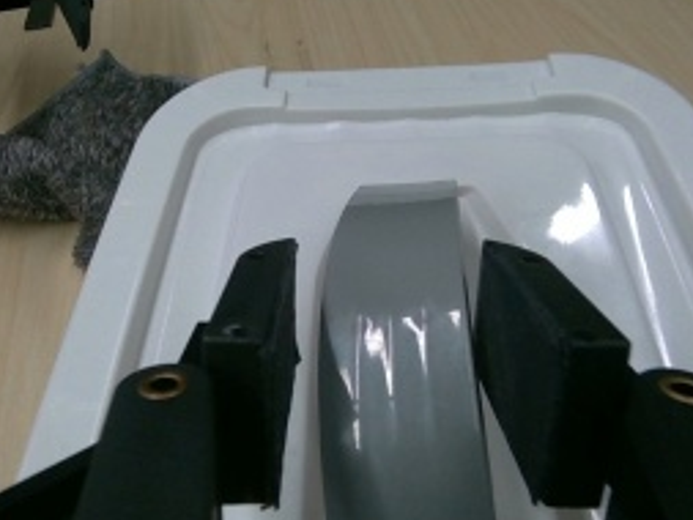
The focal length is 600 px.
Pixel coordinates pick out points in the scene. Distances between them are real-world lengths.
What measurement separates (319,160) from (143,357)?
76mm

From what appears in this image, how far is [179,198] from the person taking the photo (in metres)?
0.166

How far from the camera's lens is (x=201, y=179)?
0.566 ft

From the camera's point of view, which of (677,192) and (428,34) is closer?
(677,192)

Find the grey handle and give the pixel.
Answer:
[398, 368]

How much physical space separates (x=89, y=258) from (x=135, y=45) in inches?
8.35

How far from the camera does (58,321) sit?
0.984ft

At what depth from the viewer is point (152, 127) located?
0.180 metres

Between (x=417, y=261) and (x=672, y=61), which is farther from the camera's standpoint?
(x=672, y=61)

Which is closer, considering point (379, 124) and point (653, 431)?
point (653, 431)

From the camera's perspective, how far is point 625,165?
0.172 metres

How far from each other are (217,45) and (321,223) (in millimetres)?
334

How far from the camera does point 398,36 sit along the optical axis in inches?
16.98

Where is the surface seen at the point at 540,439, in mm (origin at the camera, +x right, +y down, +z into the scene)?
(24, 22, 76)

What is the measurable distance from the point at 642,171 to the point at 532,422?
120mm

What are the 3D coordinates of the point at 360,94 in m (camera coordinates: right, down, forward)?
(0.004, -0.052, 0.186)

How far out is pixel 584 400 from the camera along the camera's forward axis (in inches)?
2.79

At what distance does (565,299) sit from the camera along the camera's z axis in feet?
0.259
